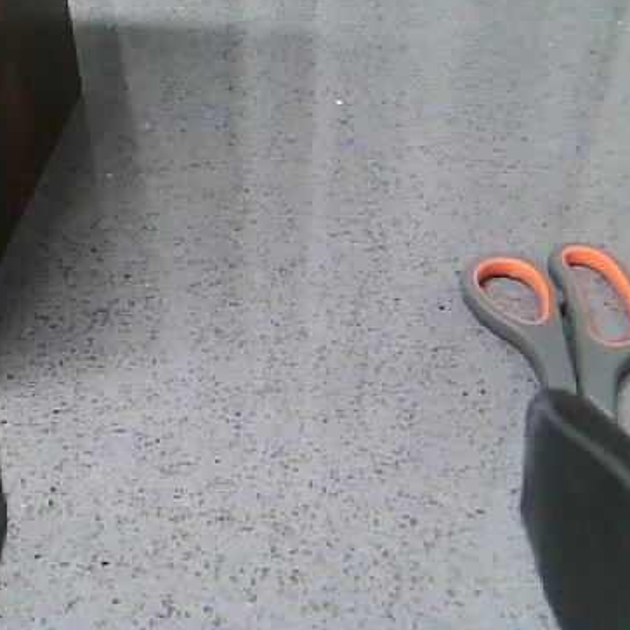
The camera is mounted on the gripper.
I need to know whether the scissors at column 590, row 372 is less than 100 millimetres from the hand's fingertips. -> No.
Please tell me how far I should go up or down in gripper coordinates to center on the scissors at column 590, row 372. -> 105 millimetres down.
